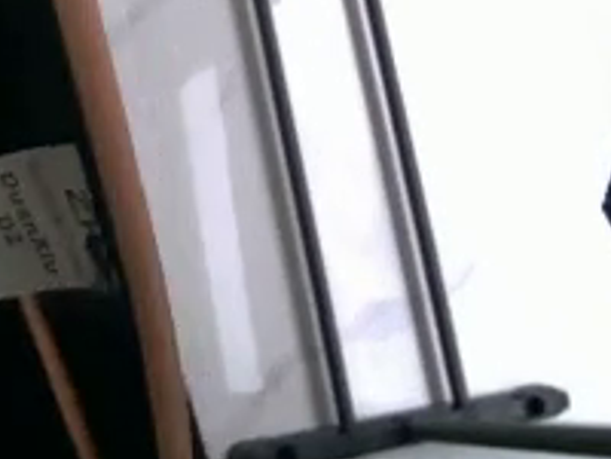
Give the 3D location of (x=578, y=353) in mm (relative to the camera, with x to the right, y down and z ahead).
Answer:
(323, 147, 1275)

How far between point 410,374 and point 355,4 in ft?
1.49

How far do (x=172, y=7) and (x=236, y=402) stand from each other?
1.528 feet

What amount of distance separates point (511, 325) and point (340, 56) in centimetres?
38.5

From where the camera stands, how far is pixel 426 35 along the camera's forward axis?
1258mm

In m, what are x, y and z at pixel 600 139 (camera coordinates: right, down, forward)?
(0.363, -0.117, 1.318)

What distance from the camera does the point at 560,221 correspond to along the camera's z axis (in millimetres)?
1264

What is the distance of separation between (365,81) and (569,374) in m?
0.43

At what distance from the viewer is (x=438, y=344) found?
4.007 feet

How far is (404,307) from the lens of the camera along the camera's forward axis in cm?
121.3

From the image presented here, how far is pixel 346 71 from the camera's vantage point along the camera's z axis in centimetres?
122.5

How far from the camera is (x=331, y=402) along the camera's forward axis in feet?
3.84

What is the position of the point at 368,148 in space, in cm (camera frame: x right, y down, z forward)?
(6.9, -10.1, 122.2)

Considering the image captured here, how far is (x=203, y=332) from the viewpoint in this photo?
3.698 feet

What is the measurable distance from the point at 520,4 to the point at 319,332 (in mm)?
495

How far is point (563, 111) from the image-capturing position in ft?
4.25

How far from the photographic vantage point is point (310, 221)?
3.866 feet
